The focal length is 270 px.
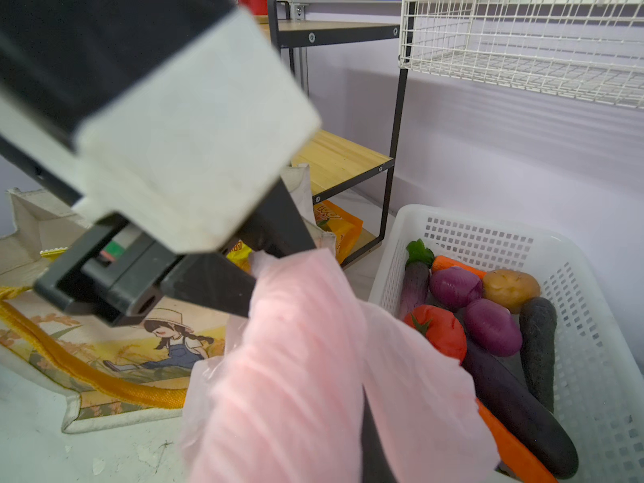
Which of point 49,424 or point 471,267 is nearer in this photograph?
point 49,424

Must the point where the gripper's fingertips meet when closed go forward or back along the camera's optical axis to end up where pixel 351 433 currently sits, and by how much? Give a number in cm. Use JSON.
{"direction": "back", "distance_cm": 2.9}

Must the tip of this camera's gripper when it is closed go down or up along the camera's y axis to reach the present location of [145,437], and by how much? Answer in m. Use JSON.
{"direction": "down", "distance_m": 0.161}

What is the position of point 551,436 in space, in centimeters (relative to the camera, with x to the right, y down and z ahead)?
(22.6, 17.9, 25.5)

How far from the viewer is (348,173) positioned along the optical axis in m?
0.406

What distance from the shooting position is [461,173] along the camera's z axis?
19.17 inches

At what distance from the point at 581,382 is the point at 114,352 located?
49.2cm

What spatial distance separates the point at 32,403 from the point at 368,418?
0.484 meters

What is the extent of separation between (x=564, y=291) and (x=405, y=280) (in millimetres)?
215

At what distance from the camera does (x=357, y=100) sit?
2.088 ft

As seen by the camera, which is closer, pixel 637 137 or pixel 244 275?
pixel 244 275

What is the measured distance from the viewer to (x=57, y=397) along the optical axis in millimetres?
363

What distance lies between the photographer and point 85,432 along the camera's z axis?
332 mm

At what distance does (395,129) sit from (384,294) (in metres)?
0.241

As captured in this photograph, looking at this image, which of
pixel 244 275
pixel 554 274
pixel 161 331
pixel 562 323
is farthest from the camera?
pixel 554 274

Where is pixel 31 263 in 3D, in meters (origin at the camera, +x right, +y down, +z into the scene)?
(-0.252, 0.018, 0.254)

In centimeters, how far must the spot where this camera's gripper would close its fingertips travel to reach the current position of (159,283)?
7.0

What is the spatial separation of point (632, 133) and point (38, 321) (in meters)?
0.618

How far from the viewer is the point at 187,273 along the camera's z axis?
0.097 m

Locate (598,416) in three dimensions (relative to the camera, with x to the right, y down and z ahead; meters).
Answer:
(0.276, 0.163, 0.255)

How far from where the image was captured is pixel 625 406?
0.236m

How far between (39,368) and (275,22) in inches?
15.26

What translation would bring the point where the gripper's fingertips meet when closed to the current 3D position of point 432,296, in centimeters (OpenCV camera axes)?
(17.0, 3.3, 32.1)

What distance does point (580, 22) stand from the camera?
0.285 metres

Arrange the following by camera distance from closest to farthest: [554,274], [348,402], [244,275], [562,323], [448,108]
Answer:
1. [348,402]
2. [244,275]
3. [562,323]
4. [554,274]
5. [448,108]

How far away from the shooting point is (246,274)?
0.364 feet

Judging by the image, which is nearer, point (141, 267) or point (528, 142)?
point (141, 267)
